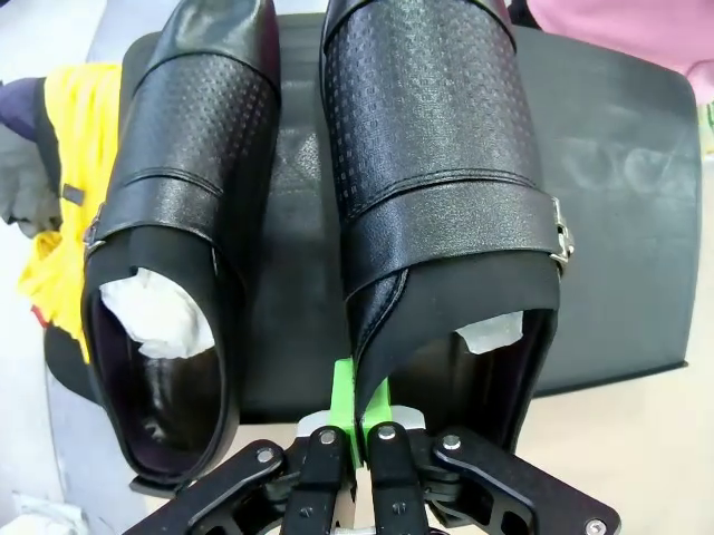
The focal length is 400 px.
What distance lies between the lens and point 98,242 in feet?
0.462

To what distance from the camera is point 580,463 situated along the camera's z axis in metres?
0.319

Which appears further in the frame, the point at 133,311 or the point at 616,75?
the point at 616,75

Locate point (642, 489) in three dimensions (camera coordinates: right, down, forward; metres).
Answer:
(0.311, 0.236, 0.320)

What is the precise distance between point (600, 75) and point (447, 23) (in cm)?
19.0

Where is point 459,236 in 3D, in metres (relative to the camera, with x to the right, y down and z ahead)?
(0.027, -0.010, 0.105)

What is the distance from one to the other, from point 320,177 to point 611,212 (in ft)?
0.664

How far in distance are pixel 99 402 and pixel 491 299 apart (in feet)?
2.968

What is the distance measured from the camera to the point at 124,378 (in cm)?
17.3

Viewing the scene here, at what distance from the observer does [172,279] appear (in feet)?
0.438

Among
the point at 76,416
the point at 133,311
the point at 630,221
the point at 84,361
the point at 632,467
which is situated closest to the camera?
the point at 133,311

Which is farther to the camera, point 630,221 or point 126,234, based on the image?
point 630,221

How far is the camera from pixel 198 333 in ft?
0.606

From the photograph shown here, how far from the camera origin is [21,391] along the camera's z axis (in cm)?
111.9

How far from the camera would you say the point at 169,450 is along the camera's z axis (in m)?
0.173

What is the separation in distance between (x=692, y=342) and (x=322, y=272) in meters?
0.415

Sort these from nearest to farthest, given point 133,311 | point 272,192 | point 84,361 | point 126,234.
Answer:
point 126,234 < point 133,311 < point 272,192 < point 84,361

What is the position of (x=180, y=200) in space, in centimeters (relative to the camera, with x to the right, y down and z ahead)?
(-6.7, -2.8, 14.1)

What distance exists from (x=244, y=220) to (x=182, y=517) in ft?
0.403

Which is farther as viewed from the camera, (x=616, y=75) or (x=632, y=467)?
(x=632, y=467)

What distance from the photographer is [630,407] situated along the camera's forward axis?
327 mm

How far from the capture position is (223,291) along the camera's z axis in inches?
5.93

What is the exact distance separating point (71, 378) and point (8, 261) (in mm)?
897
